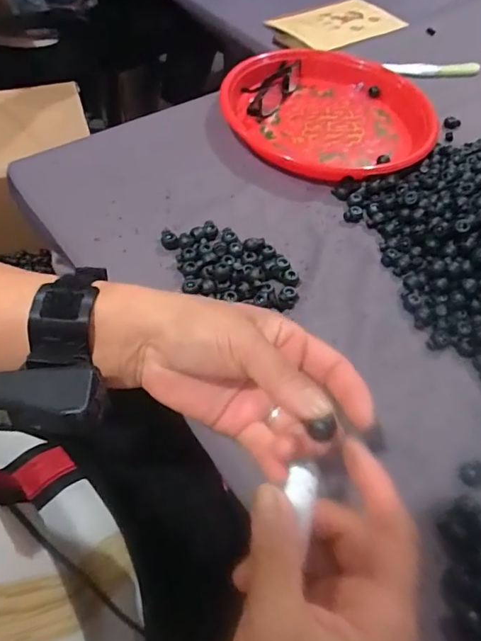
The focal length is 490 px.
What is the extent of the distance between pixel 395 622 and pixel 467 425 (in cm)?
22.0

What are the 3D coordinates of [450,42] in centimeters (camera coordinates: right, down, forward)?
(33.9, -45.2, 78.7)

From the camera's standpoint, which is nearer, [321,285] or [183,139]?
[321,285]

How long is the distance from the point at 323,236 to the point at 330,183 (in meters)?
0.08

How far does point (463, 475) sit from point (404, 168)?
32.1 cm

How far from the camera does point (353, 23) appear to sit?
0.82 metres

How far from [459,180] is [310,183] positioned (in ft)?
0.50

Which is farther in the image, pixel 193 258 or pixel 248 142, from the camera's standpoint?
pixel 248 142

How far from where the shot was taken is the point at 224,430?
300mm

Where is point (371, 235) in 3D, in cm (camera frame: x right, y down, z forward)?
(13.1, -8.6, 49.7)

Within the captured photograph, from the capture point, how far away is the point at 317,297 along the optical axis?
1.481 feet

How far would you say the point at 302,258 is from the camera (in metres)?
0.48

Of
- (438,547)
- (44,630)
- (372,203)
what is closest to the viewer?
(44,630)

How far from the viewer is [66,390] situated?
0.26 metres

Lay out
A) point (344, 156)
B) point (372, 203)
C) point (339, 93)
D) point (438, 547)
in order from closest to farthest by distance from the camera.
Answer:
point (438, 547)
point (372, 203)
point (344, 156)
point (339, 93)

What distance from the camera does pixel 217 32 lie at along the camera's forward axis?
1.10 meters

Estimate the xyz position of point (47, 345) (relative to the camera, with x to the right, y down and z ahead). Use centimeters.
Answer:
(-11.0, 1.4, 27.7)

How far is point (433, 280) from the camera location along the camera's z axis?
457 millimetres

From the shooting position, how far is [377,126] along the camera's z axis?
0.62 metres

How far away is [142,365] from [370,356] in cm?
21.5

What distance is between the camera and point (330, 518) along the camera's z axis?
0.25 m

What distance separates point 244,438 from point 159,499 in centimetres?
19.3

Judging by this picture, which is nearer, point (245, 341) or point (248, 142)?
point (245, 341)
